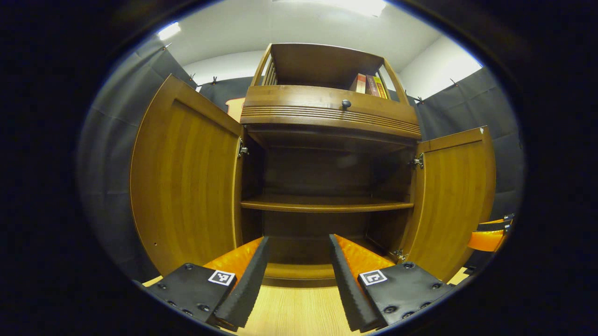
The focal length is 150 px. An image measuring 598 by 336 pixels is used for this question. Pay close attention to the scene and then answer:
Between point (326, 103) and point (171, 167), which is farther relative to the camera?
point (326, 103)

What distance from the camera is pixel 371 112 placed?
1.190 feet

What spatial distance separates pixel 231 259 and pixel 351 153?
70.4cm

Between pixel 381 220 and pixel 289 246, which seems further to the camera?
pixel 289 246

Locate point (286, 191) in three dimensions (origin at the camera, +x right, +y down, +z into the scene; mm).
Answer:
(-53, 103, 692)

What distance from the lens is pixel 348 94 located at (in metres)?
0.368

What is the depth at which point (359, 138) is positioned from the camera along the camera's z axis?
0.388 m

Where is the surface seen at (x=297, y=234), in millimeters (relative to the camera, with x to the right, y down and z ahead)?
(-3, 373, 713)

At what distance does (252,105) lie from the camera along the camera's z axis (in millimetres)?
359

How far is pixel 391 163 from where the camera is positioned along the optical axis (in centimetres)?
52.2

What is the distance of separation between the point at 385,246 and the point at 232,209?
595mm

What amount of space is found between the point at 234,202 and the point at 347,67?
87.6 centimetres

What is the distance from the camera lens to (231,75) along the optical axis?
93.9 centimetres

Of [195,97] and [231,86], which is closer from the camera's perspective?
[195,97]

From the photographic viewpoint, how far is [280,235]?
711mm

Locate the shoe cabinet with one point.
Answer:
(327, 140)

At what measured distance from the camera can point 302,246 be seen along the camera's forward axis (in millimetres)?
649

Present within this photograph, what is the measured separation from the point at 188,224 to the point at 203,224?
4.3cm
